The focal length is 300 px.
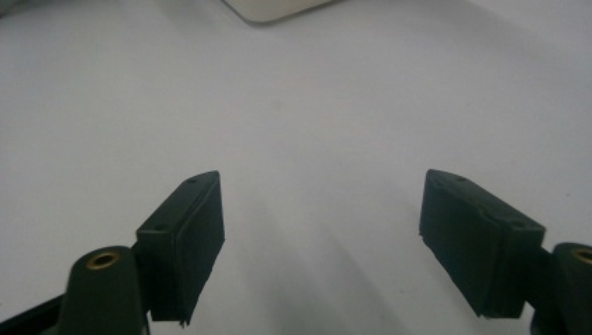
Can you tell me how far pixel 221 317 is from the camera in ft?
0.40

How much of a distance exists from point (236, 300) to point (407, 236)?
0.08 meters

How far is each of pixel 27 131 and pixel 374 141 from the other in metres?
0.22

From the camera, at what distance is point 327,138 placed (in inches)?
7.01

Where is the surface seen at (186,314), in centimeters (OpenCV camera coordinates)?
(-2.4, 3.3, 6.7)

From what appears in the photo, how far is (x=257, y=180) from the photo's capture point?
16.2 centimetres

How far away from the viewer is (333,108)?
0.20m

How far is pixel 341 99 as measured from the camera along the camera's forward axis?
199 mm

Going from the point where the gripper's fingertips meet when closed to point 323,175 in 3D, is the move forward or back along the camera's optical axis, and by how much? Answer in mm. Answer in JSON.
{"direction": "forward", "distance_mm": 50}

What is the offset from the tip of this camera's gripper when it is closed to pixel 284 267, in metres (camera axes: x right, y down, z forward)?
(-0.014, 0.037, 0.020)

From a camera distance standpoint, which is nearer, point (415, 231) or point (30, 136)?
point (415, 231)

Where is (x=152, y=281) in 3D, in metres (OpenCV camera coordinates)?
(-0.031, 0.025, 0.066)

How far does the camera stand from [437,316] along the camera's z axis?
0.12m

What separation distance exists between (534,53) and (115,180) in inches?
11.63

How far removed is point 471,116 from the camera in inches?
7.28

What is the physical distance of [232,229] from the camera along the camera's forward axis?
0.14 meters

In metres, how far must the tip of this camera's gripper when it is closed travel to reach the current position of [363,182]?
0.05

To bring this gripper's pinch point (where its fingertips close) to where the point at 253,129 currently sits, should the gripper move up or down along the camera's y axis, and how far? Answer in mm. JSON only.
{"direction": "up", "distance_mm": 30}

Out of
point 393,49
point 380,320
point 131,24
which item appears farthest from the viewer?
point 131,24

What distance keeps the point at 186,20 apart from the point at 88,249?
0.22 meters

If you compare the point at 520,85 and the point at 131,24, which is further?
the point at 131,24

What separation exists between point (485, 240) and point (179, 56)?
0.24 m

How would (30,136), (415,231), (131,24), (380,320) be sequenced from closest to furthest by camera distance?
(380,320)
(415,231)
(30,136)
(131,24)

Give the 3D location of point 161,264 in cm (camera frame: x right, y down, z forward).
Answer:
(-2.9, 2.1, 6.5)

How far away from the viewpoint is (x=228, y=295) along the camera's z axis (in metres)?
0.13

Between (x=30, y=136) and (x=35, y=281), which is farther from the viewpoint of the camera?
(x=30, y=136)
